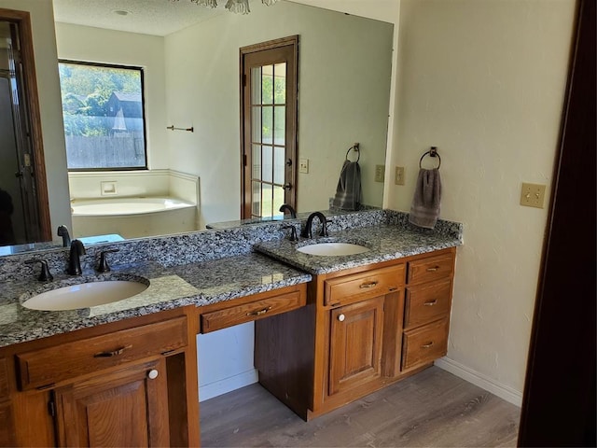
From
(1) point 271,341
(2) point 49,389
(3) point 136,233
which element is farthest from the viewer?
(1) point 271,341

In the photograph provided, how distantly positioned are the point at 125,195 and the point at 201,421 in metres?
1.12

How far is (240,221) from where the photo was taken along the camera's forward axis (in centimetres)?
228

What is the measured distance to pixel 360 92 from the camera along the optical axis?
104 inches

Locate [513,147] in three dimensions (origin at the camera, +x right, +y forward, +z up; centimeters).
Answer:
(104, 219, 37)

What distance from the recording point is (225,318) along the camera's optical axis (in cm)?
173

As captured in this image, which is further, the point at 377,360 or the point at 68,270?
the point at 377,360

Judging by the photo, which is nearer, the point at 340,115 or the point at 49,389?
the point at 49,389

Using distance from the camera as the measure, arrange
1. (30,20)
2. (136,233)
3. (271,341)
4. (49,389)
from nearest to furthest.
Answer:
(49,389) → (30,20) → (136,233) → (271,341)

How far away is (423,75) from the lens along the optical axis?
2.53 meters

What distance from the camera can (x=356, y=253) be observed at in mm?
2326

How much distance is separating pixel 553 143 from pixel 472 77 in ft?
1.76

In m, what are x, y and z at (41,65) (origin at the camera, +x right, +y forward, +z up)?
(-0.95, 1.67, 0.58)

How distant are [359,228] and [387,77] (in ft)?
2.97

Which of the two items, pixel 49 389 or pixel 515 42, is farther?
pixel 515 42

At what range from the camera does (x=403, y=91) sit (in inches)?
105

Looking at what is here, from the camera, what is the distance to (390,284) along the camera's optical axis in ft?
7.35

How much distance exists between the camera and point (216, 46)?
2.12 metres

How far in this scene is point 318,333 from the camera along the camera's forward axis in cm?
200

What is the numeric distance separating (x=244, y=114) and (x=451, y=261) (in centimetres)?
138

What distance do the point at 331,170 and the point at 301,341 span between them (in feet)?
3.40

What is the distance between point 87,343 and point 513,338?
1.98 meters

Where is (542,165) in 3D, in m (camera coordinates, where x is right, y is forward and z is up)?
(1.13, 2.10, 0.27)
